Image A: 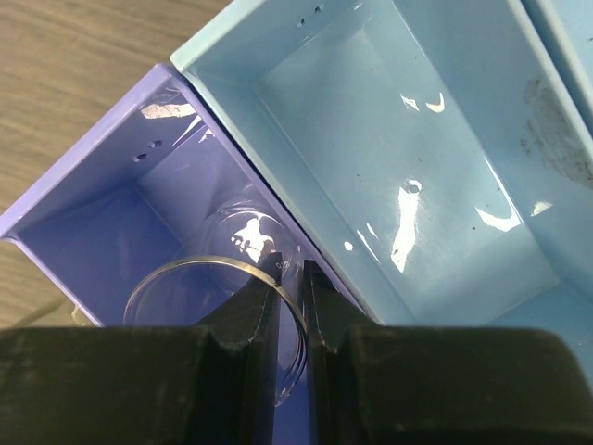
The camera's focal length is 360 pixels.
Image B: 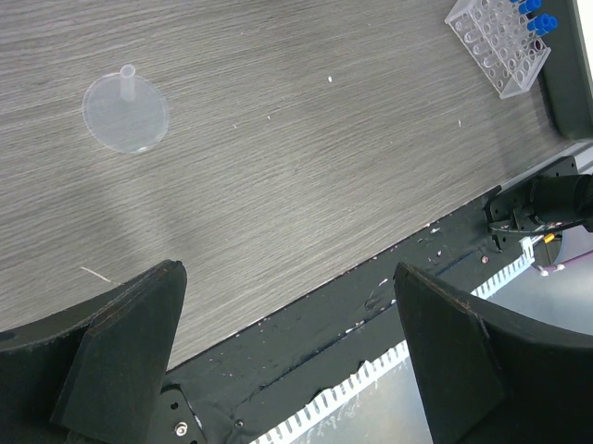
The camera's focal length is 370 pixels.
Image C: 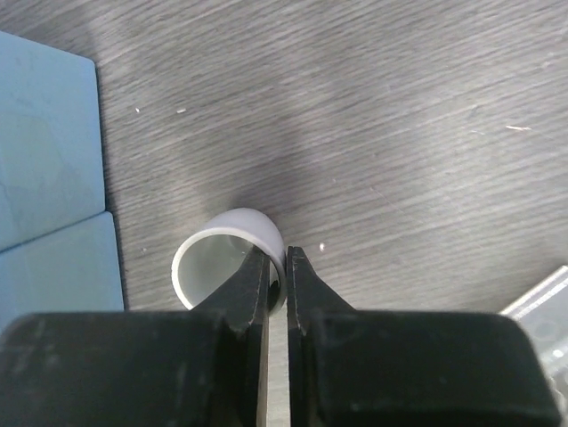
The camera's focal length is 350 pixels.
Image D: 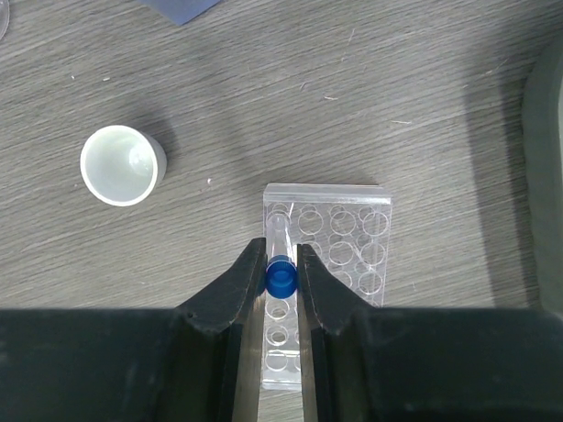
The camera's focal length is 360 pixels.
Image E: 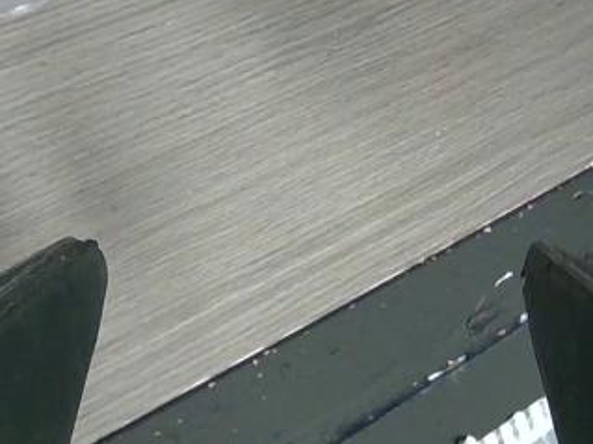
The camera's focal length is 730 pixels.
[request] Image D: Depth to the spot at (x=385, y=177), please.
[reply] 235 mm
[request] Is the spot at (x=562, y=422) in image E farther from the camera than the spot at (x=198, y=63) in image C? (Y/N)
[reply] N
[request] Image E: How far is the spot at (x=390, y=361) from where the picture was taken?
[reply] 379 mm
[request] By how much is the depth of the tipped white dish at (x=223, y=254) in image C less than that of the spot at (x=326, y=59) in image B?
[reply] 209 mm
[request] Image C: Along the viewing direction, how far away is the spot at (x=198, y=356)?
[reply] 40 mm
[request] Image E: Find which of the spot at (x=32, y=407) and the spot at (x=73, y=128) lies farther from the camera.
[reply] the spot at (x=73, y=128)
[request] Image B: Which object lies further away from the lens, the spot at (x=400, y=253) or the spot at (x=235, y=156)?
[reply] the spot at (x=400, y=253)
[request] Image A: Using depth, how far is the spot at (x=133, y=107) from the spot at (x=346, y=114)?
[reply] 94 mm
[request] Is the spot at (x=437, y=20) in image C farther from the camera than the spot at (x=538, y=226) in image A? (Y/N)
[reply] N
